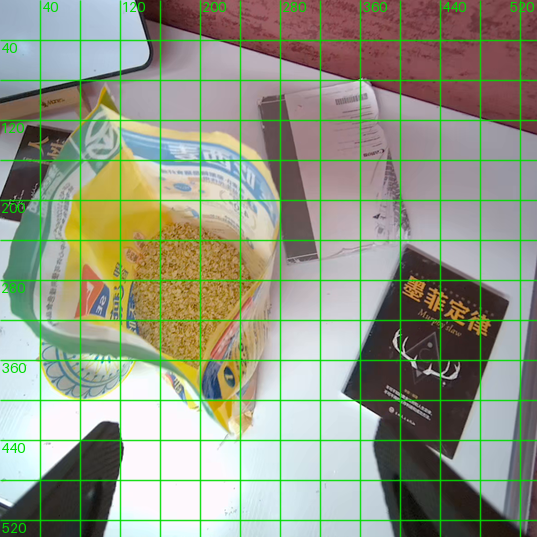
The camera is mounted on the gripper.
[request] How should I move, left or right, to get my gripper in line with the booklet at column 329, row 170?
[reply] Right
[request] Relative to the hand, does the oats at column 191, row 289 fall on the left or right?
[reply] Left
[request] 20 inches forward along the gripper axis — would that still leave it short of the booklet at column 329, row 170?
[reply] No
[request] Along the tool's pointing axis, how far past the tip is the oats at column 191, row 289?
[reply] About 9.0 inches
